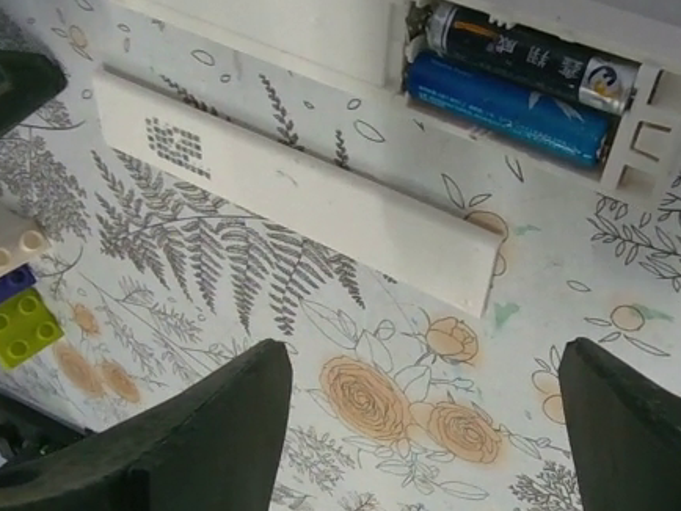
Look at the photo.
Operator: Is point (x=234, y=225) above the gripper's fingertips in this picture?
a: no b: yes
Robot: b
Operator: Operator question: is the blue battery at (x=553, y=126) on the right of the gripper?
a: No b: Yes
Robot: b
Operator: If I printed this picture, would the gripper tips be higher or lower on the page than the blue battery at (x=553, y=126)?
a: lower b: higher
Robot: a
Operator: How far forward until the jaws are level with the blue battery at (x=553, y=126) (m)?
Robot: 0.024 m.
